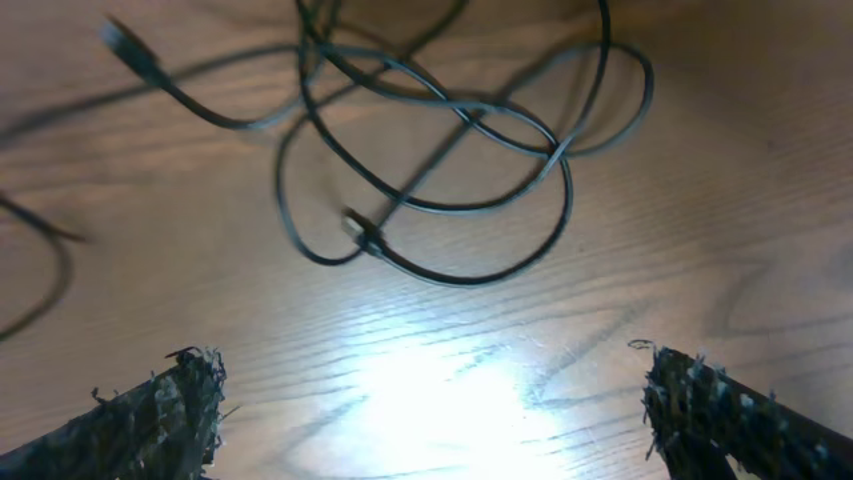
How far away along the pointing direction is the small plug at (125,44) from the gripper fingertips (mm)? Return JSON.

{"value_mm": 233}

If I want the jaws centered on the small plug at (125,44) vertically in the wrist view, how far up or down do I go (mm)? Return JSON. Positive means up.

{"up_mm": 70}

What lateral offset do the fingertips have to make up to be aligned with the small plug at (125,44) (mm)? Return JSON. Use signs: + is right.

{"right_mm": -195}

